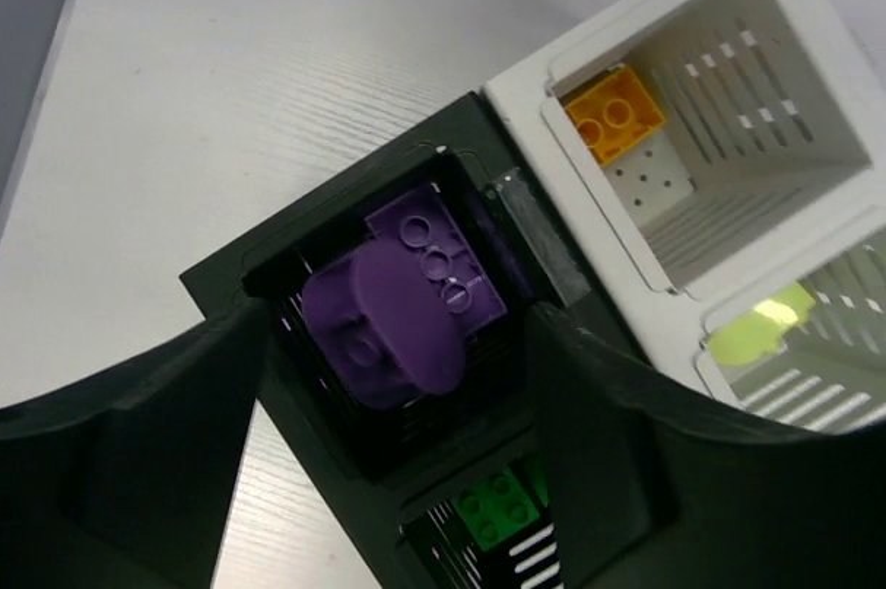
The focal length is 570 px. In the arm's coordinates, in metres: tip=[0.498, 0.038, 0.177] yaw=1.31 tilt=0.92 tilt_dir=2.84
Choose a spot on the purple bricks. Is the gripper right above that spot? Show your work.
Purple bricks: at (405, 305)
Spot straight below the gripper: (389, 301)
Error right in the picture ≈ 0.006 m
Error up in the picture ≈ -0.002 m
Picture right, in the arm's axes = (cos(yaw), sin(yaw)) = (cos(1.31), sin(1.31)) = (0.258, 0.966)
Picture up, in the arm's axes = (-sin(yaw), cos(yaw)) = (-0.966, 0.258)
Move = error right · picture right + error up · picture up = 0.006 · (0.258, 0.966) + (-0.002) · (-0.966, 0.258) = (0.003, 0.005) m
Goal = tip + move = (0.498, 0.038) + (0.003, 0.005) = (0.501, 0.043) m
Length of the move = √(0.003² + 0.005²) = 0.006 m
Lined up (within 0.02 m)? 0.006 < 0.02, so yes
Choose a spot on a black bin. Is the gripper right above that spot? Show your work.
Black bin: at (222, 290)
Spot straight below the gripper: (389, 301)
Error right in the picture ≈ -0.050 m
Error up in the picture ≈ 0.005 m
Picture right, in the arm's axes = (cos(yaw), sin(yaw)) = (cos(1.31), sin(1.31)) = (0.258, 0.966)
Picture up, in the arm's axes = (-sin(yaw), cos(yaw)) = (-0.966, 0.258)
Move = error right · picture right + error up · picture up = -0.050 · (0.258, 0.966) + 0.005 · (-0.966, 0.258) = (-0.018, -0.047) m
Goal = tip + move = (0.498, 0.038) + (-0.018, -0.047) = (0.480, -0.009) m
Length of the move = √((-0.018)² + (-0.047)²) = 0.050 m
Lined up (within 0.02 m)? 0.050 ≥ 0.02, so no
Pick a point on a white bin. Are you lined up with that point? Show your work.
White bin: at (769, 21)
Spot straight below the gripper: (389, 301)
Error right in the picture ≈ 0.120 m
Error up in the picture ≈ 0.091 m
Picture right, in the arm's axes = (cos(yaw), sin(yaw)) = (cos(1.31), sin(1.31)) = (0.258, 0.966)
Picture up, in the arm's axes = (-sin(yaw), cos(yaw)) = (-0.966, 0.258)
Move = error right · picture right + error up · picture up = 0.120 · (0.258, 0.966) + 0.091 · (-0.966, 0.258) = (-0.057, 0.139) m
Goal = tip + move = (0.498, 0.038) + (-0.057, 0.139) = (0.441, 0.177) m
Length of the move = √((-0.057)² + 0.139²) = 0.150 m
Lined up (within 0.02 m)? 0.150 ≥ 0.02, so no
